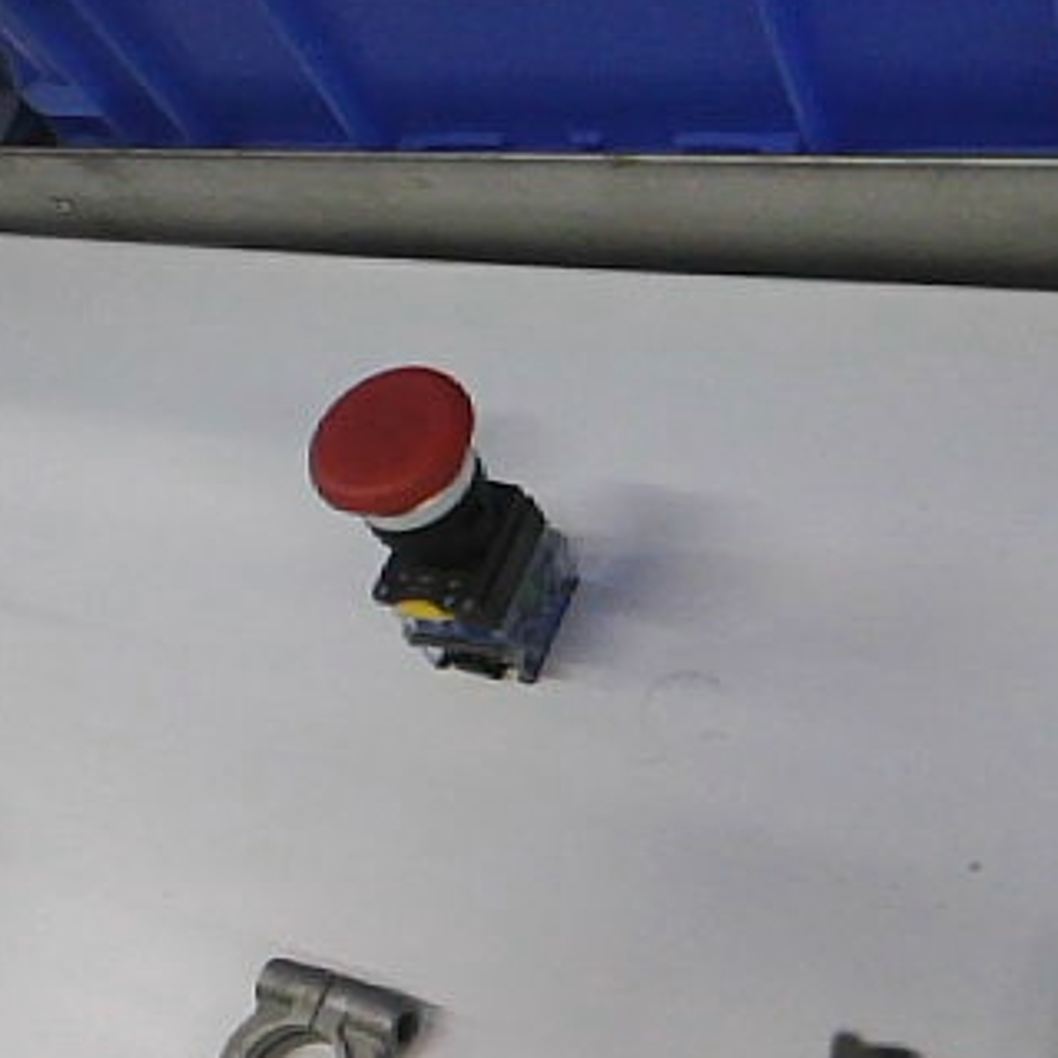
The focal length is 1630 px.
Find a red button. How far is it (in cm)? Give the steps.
Position in the image: (393, 442)
Edge pixels: (318, 491), (467, 392)
Span in pixels = sqrt((467 - 318)**2 + (491 - 392)**2) = 179 px
Actual span ~ 3.8 cm
Depth = focal length * actual span / span in pixels = 1630 * 3.8 / 179 = 34.6 cm
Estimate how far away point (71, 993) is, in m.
0.401
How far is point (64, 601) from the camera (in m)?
0.476
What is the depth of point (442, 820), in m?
0.385
